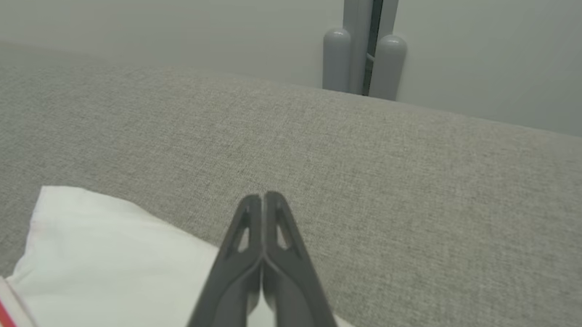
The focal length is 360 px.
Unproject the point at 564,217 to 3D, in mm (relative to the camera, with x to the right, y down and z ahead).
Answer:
(115, 23, 161)

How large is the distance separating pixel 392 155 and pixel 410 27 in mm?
350

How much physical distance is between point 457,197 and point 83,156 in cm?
19.0

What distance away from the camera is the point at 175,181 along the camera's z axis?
0.562 feet

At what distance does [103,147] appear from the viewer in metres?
0.191

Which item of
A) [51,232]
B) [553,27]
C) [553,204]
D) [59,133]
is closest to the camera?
[51,232]

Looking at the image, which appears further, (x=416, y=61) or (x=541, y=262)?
(x=416, y=61)

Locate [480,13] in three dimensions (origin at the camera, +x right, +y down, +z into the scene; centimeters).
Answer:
(21.7, -17.4, 43.6)

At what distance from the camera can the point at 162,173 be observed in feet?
0.577

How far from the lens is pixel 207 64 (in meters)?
0.644

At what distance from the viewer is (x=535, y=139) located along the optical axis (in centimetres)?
20.6

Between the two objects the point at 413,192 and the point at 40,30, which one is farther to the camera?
the point at 40,30

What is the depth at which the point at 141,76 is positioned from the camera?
255 millimetres

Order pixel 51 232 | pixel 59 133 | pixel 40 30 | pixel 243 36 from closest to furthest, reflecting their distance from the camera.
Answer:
pixel 51 232 < pixel 59 133 < pixel 243 36 < pixel 40 30

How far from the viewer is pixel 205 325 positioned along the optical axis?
0.061 metres

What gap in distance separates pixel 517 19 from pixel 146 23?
1.830 ft

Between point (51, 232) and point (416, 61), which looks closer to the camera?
point (51, 232)

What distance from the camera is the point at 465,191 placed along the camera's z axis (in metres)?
0.171

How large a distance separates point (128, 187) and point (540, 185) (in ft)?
0.638

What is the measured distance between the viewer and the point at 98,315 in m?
0.115

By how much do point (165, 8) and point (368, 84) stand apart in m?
0.355

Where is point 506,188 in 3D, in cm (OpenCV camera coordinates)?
(9.7, 1.2, 17.3)
